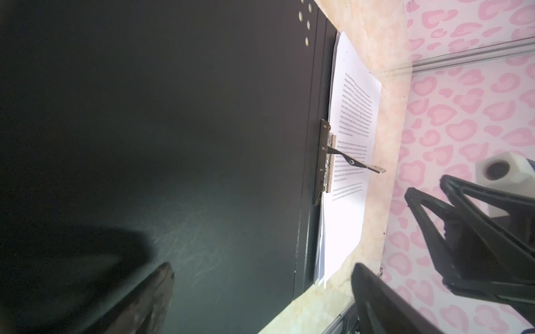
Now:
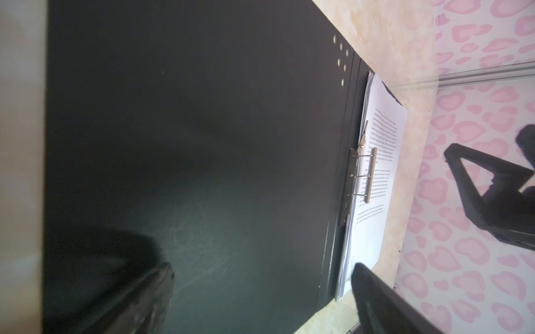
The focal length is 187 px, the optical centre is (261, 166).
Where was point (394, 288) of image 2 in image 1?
[382, 270]
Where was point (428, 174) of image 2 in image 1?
[406, 157]
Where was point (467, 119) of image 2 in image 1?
[440, 103]
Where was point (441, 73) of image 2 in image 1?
[414, 59]
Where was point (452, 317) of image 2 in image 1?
[434, 289]
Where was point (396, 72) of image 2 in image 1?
[370, 58]
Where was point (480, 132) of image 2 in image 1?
[452, 114]
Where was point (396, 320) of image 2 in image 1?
on the gripper
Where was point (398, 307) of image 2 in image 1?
on the gripper
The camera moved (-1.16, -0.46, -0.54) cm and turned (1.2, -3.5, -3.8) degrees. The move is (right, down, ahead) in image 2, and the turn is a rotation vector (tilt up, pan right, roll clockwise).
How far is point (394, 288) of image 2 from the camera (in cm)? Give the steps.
In image 1: (382, 270)
Lens distortion: small, but non-square pixels can throw off triangulation
Estimated depth ≈ 66.9 cm
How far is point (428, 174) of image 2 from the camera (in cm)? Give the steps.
In image 1: (406, 157)
Lens distortion: small
With the camera's turn undone = (406, 157) rotated by (-1.2, 3.5, 3.8) degrees = (425, 171)
Parallax in x = 425 − 428 = -3 px, too small to triangulate
Estimated depth ≈ 67.5 cm
